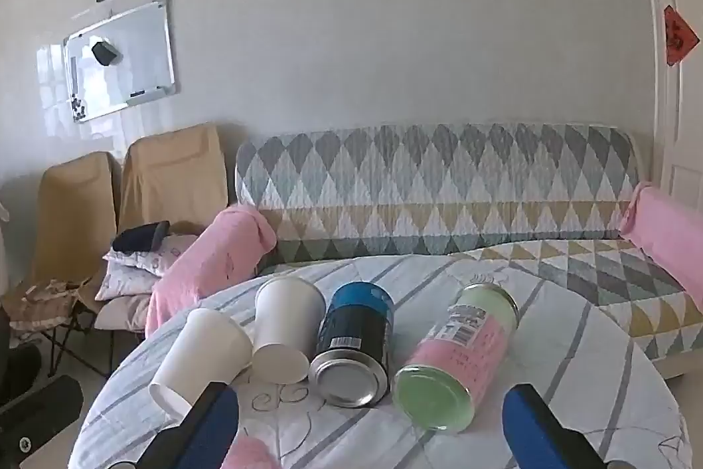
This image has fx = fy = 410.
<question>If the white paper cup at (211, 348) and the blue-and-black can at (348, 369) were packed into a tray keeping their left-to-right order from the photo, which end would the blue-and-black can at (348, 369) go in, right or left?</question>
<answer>right</answer>
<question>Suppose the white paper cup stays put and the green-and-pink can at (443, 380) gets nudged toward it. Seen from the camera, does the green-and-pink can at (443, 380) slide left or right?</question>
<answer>left</answer>
